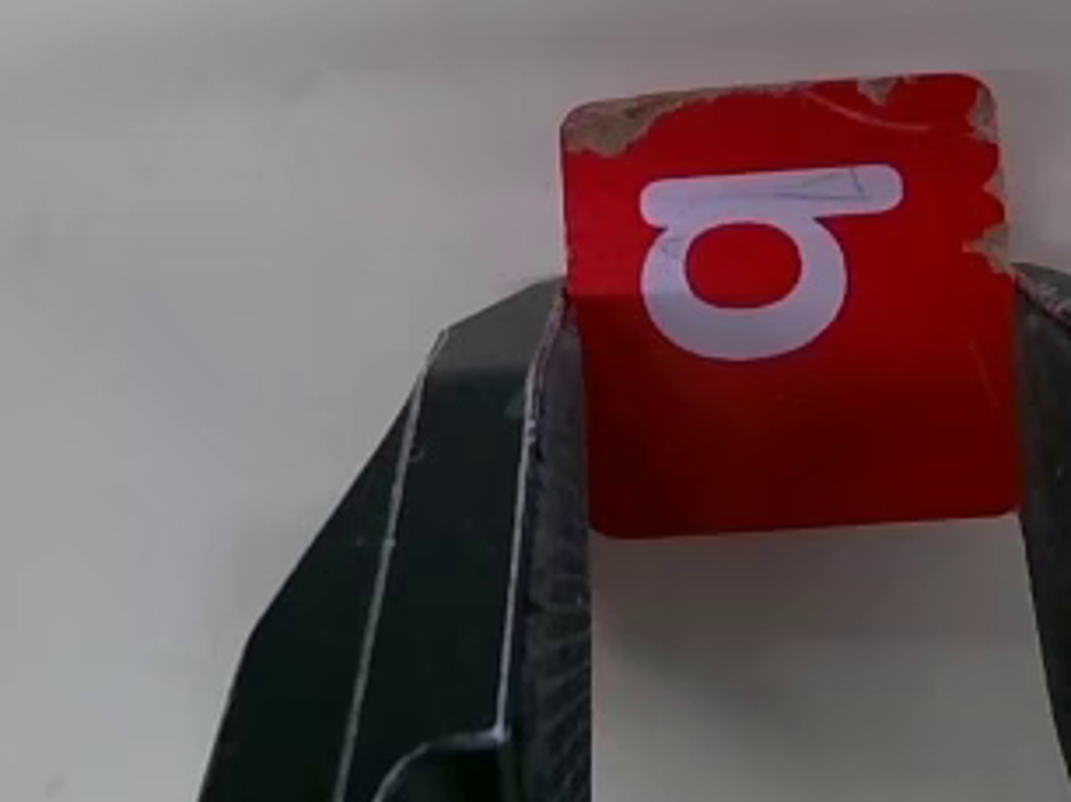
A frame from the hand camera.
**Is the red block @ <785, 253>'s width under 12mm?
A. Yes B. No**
B.

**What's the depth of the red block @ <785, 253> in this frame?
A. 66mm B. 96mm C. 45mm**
B.

